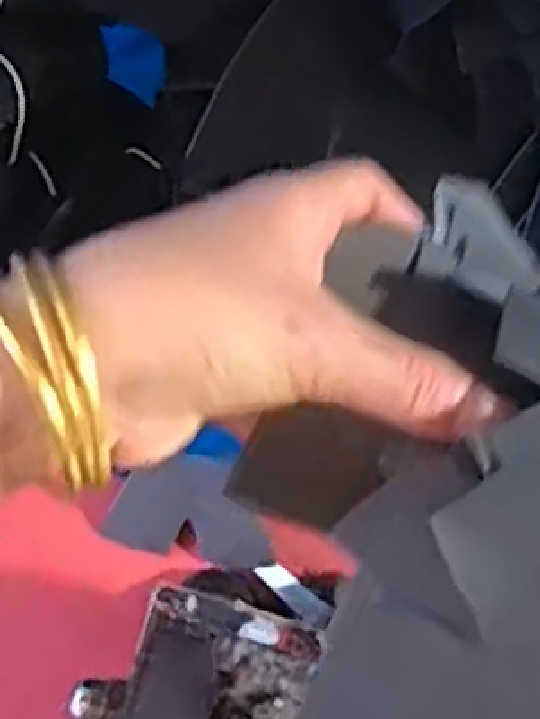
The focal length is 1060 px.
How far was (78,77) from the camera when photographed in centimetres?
44.9

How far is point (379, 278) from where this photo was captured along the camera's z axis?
309 millimetres

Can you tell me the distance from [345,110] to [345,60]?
0.02 metres

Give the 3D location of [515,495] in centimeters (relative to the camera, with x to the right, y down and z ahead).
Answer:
(5.4, 2.9, 24.4)

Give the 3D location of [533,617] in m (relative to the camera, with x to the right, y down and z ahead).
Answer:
(0.054, 0.051, 0.231)

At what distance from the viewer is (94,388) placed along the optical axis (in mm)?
236

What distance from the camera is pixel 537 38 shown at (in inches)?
14.10

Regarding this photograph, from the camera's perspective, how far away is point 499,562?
237mm

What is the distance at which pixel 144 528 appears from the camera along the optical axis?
1.677 feet

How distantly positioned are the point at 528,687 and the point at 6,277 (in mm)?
140

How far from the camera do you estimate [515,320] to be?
0.932 feet

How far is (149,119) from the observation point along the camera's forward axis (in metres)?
0.48

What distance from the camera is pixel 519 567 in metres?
0.24

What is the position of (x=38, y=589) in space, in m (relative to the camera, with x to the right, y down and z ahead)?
(-0.106, 0.102, 0.511)
